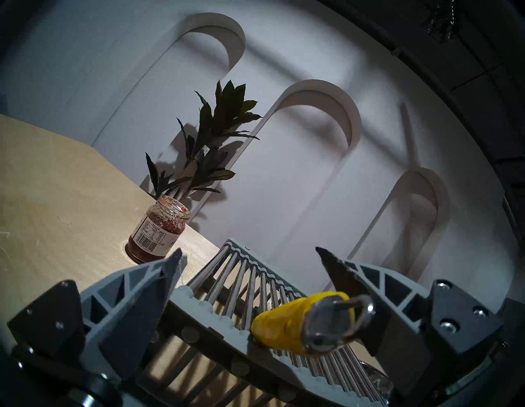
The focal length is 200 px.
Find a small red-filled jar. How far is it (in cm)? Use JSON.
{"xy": [159, 229], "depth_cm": 25.5}
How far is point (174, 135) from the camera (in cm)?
179.6
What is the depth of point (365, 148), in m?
1.691
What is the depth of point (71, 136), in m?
1.604
